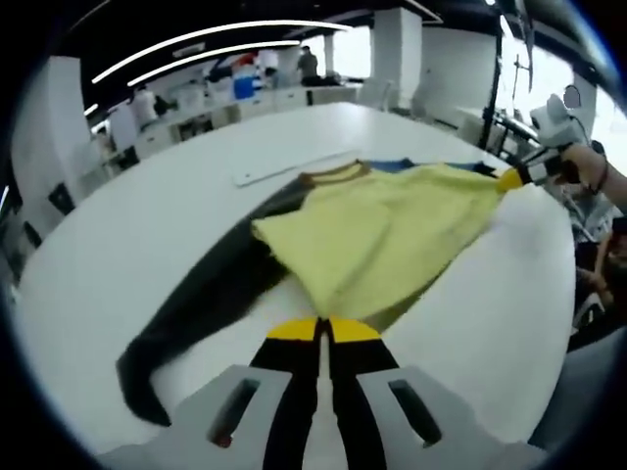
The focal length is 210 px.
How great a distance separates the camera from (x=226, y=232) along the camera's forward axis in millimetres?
263

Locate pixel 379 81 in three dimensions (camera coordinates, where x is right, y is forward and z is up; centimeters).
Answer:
(69.5, 194.2, 177.2)

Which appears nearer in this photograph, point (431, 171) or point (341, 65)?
point (431, 171)

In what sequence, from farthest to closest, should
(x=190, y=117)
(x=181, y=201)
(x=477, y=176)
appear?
1. (x=190, y=117)
2. (x=181, y=201)
3. (x=477, y=176)

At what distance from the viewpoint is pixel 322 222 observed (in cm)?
20.4

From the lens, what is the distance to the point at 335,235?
0.188 meters

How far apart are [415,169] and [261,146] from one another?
0.394 m

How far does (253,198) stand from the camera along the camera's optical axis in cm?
32.3

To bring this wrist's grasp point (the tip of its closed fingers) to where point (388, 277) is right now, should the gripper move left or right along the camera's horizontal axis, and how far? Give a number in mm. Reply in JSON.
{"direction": "right", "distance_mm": 62}

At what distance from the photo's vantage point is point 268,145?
0.503m

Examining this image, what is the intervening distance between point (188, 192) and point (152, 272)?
202mm

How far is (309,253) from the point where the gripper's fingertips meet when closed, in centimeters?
5.3

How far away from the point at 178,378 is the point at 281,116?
916 mm

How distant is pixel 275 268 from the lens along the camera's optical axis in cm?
21.7

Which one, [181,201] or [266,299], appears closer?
[266,299]

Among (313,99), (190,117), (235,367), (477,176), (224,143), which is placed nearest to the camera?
(235,367)

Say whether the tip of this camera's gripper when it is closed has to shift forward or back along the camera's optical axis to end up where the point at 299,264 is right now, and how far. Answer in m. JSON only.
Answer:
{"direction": "forward", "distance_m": 0.030}

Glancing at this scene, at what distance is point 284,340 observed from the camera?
8.6 cm

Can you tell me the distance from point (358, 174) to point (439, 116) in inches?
181.26

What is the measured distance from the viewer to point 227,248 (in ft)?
0.780

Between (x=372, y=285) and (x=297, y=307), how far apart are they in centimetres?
7.4

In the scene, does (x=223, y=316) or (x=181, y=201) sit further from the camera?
(x=181, y=201)

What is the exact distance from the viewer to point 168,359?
133mm

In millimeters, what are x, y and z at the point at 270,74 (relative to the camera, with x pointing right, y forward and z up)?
(-1066, 3415, 3306)

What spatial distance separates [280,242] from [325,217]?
2.22 inches

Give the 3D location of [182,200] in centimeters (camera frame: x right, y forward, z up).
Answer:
(-26.9, 33.7, 5.9)

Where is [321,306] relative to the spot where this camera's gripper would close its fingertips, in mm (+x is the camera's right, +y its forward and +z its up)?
(3, 5, 1)
